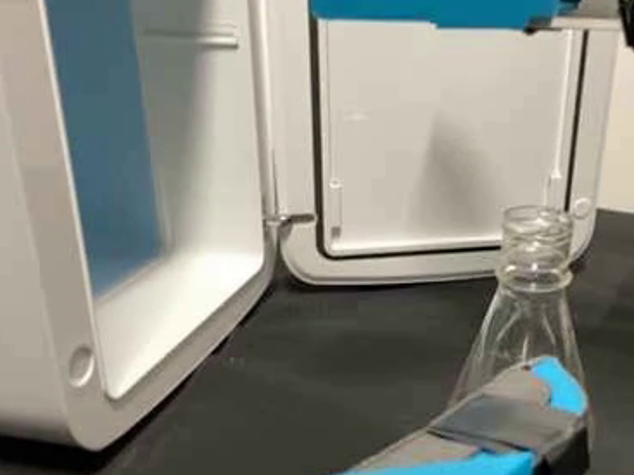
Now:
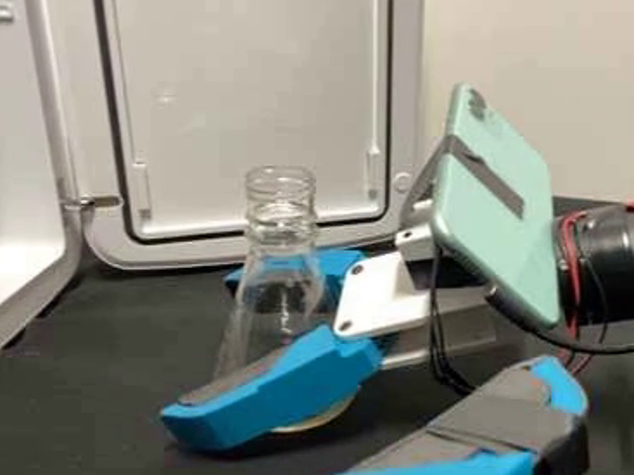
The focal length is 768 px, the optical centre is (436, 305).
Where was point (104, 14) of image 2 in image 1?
[317, 41]
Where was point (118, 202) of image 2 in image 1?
[312, 220]
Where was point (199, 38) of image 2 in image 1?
[400, 64]
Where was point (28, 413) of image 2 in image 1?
[238, 419]
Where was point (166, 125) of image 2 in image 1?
[362, 147]
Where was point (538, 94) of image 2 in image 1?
out of view
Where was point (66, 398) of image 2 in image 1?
[270, 406]
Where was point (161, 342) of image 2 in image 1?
[351, 358]
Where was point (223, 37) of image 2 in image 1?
[422, 62]
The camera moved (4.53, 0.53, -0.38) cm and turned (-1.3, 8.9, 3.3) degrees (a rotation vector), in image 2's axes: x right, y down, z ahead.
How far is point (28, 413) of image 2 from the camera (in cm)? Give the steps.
Match in image 1: (238, 419)
Lens distortion: too large to triangulate
Estimated depth ≈ 43.1 cm
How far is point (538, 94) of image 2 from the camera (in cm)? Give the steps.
Match in image 1: out of view, so can't triangulate
Estimated depth ≈ 82.3 cm
